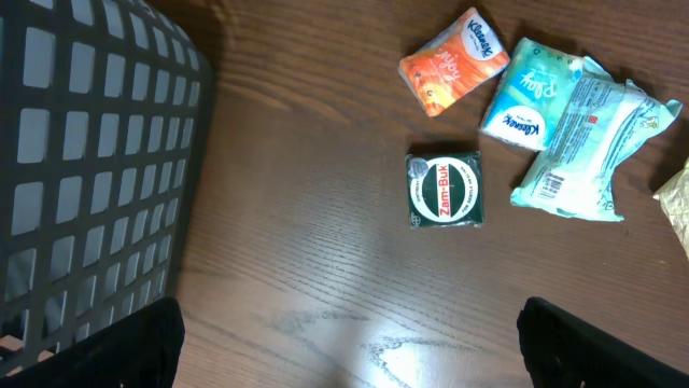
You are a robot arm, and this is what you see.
Query: If a cursor moved straight across the picture from left to right, would it pass the white-green wipes pack located at (614, 116) before the orange Kleenex pack located at (463, 58)?
Result: no
Query: Which way, left or right in the camera's view, would the white-green wipes pack located at (614, 116) move if kicked on the side turned away from the orange Kleenex pack located at (463, 58)?
Result: left
